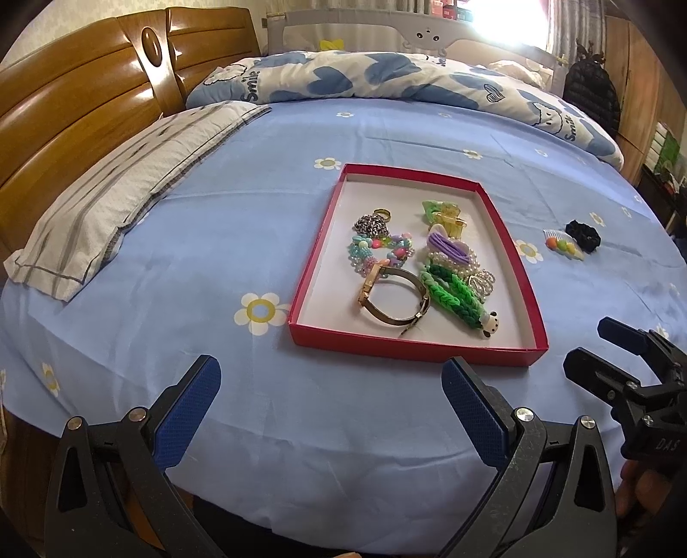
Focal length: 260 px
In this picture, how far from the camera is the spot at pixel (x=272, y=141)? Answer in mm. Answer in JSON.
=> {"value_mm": 510}
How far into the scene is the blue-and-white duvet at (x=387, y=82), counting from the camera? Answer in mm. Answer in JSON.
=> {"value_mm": 702}
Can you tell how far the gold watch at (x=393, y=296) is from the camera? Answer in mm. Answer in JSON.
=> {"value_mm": 235}
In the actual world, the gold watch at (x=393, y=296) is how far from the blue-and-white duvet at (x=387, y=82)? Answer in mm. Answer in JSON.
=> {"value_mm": 852}
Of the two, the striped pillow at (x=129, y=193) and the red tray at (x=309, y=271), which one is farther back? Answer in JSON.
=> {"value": "striped pillow"}
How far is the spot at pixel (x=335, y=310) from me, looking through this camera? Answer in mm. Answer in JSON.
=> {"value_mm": 226}
